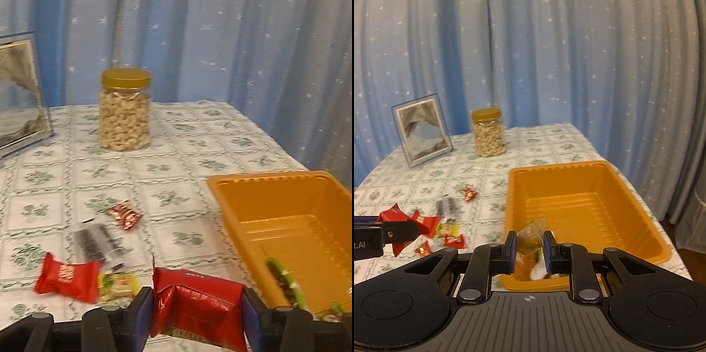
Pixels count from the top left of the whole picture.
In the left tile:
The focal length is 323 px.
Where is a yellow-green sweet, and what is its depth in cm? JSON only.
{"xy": [117, 284], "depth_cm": 32.3}
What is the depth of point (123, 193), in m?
0.47
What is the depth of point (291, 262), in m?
0.41
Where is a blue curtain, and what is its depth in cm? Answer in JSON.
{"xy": [229, 22], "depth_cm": 75.3}
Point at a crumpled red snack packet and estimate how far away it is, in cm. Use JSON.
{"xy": [200, 310], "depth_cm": 13.8}
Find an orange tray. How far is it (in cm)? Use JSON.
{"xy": [298, 220], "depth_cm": 47.8}
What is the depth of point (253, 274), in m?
0.36
